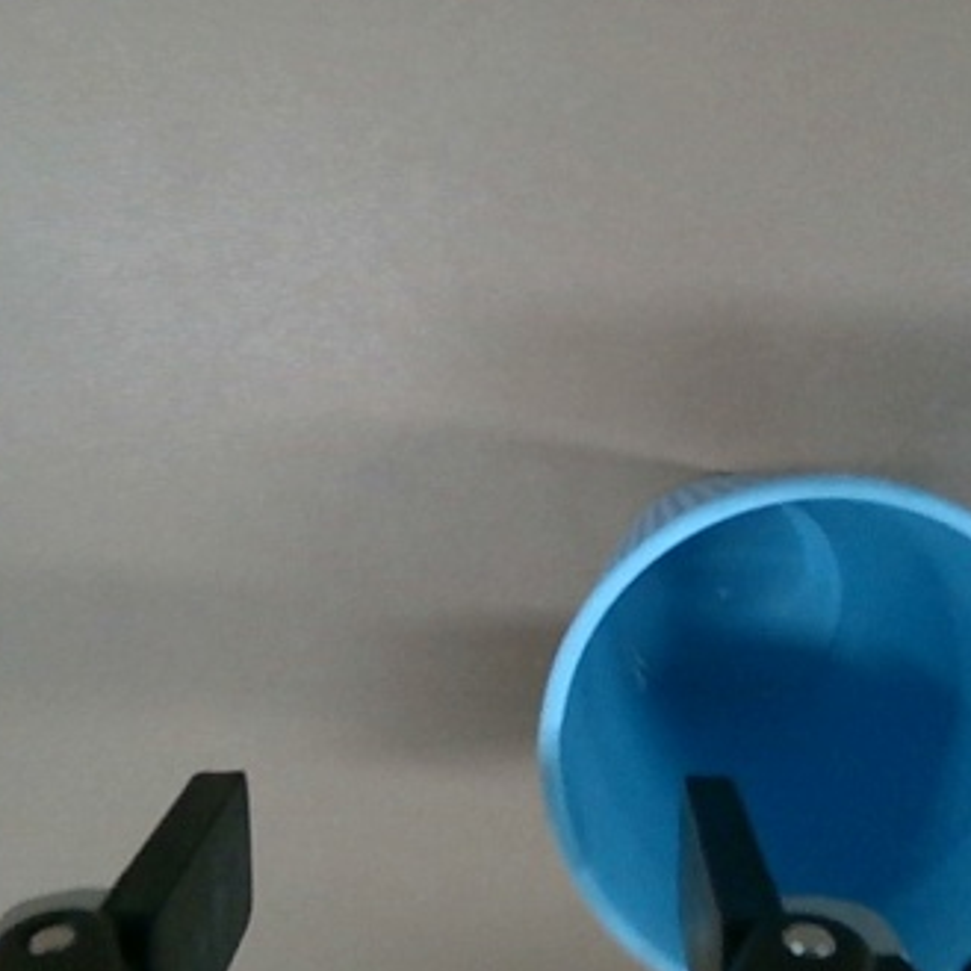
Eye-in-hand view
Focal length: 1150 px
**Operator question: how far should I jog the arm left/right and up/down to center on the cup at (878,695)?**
Right 0.083 m, then up 0.002 m.

